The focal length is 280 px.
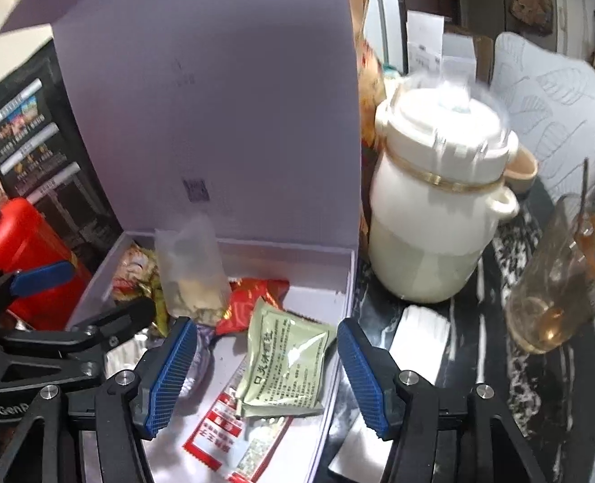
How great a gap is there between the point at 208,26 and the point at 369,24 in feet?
2.36

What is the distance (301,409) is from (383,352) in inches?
3.48

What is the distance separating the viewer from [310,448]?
0.489 feet

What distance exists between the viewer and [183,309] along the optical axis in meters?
0.19

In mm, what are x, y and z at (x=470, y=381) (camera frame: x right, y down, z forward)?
(137, 104, 164)

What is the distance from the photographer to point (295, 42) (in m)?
0.11

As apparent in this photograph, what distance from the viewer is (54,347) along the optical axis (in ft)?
0.23

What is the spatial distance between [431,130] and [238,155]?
0.367 feet

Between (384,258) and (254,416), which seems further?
(384,258)

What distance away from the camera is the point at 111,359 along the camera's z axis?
16.7 centimetres

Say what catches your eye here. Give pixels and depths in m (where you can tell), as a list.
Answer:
- spoon (584, 192)
- cream lidded pot (436, 206): 0.141 m
- green sachet (286, 364): 0.158 m

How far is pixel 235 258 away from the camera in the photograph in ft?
0.74

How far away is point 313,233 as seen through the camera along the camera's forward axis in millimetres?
190

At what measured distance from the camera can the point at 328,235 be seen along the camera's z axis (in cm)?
18.8

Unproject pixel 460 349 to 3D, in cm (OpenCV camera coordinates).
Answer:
(13.2, 8.4, 18.3)

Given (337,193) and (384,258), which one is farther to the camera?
(384,258)

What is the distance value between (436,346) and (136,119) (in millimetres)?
265
